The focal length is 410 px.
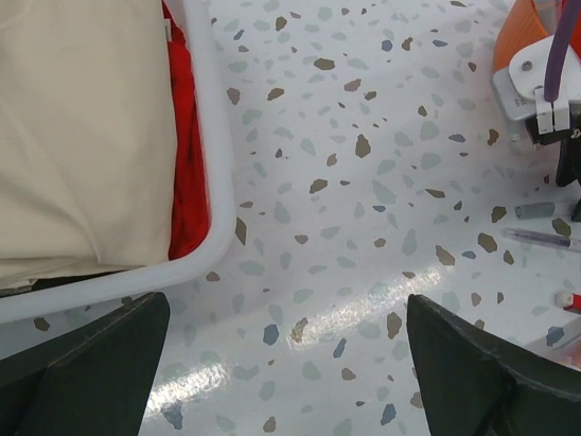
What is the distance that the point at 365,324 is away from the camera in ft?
1.04

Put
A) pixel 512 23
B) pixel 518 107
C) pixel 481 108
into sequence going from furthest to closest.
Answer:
1. pixel 481 108
2. pixel 512 23
3. pixel 518 107

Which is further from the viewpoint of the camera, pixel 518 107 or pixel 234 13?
pixel 234 13

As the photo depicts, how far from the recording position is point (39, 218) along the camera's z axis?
0.21m

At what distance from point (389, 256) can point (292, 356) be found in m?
0.11

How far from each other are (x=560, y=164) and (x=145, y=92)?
1.075ft

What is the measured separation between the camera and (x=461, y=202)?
1.181 feet

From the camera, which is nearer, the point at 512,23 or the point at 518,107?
the point at 518,107

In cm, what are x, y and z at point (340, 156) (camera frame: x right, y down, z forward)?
(4.6, -5.6, 37.8)

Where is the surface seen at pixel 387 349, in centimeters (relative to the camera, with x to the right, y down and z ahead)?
(7.5, 10.1, 31.0)

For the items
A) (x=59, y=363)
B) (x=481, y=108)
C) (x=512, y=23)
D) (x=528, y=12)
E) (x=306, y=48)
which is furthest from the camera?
(x=306, y=48)

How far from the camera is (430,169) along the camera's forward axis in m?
0.37

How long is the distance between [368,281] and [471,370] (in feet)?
0.80

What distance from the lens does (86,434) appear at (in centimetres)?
9.3

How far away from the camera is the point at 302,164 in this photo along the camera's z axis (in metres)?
0.38

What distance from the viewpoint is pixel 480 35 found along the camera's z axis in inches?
17.25

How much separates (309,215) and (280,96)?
5.09 inches

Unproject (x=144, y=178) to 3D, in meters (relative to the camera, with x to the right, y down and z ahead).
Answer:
(-0.083, -0.022, 0.240)

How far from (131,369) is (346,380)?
0.22m

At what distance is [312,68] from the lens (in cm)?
41.9

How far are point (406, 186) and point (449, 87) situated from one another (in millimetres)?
124

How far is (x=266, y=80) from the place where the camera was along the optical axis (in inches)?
16.25

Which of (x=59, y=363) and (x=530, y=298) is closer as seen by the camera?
(x=59, y=363)
